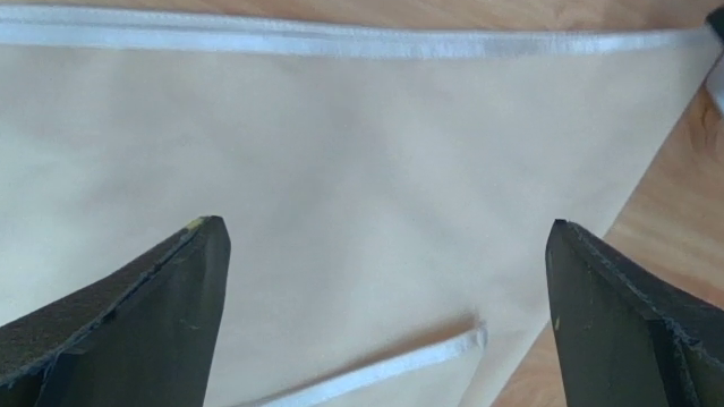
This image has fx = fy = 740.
Query: How far is point column 295, row 176 from me, looking through this camera?
Result: 33.2 centimetres
Query: Is the camera more than 20 centimetres away from point column 524, row 167? Yes or no?
Result: Yes
Query: Depth to point column 586, row 152, please.
Result: 40.3 centimetres
Query: So which is further, point column 703, row 81 or point column 236, row 373?
Result: Point column 703, row 81
Query: For this image, is the camera closer to point column 458, row 232 or not, when compared with point column 49, row 33? Yes or no?
Result: No
Query: Determine the distance from point column 703, row 81 to point column 49, row 33.
Result: 36.4 centimetres
